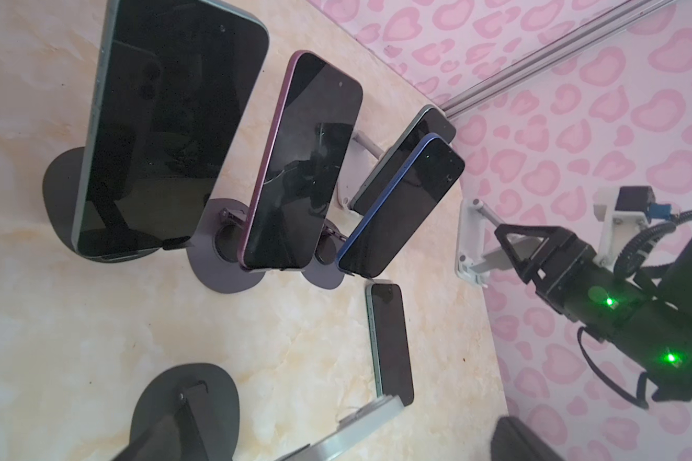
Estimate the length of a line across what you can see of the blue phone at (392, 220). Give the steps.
Real size: about 14.5 cm
Opposite edges: (352, 273), (449, 147)
Size in the image = sqrt((449 - 352)^2 + (273 - 147)^2) = 159 px
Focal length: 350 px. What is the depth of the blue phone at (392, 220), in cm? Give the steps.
Distance = focal length * real size / size in the image = 350 * 14.5 / 159 = 31.9 cm
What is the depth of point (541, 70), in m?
0.762
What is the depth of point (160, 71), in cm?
15.2
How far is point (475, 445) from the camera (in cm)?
56.7
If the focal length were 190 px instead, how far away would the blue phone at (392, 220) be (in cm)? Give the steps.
Distance = focal length * real size / size in the image = 190 * 14.5 / 159 = 17.3 cm
